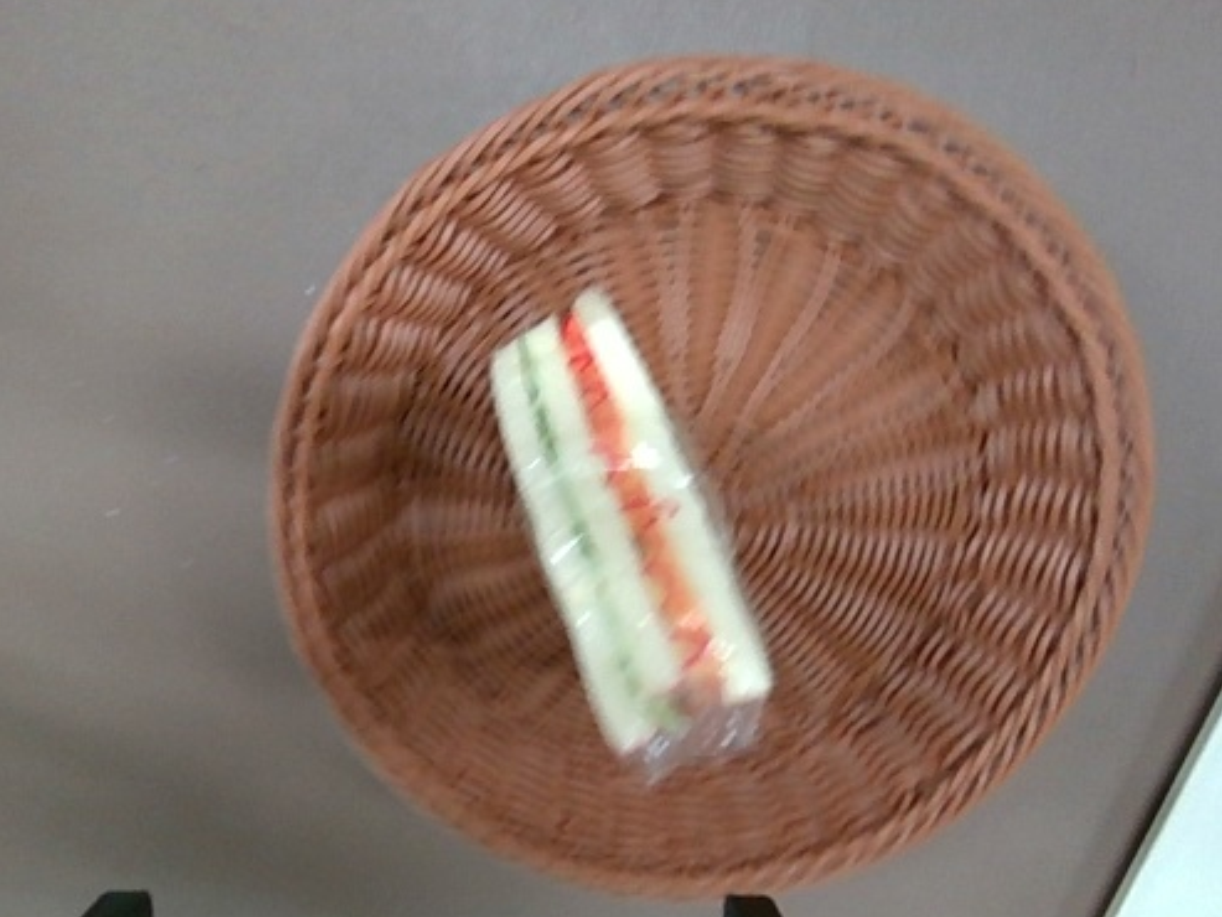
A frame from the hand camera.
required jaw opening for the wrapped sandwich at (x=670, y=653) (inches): 2.1
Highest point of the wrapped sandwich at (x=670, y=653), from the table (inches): 5.1
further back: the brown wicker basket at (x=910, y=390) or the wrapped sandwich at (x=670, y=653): brown wicker basket
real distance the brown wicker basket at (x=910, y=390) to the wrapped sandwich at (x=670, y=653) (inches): 6.1
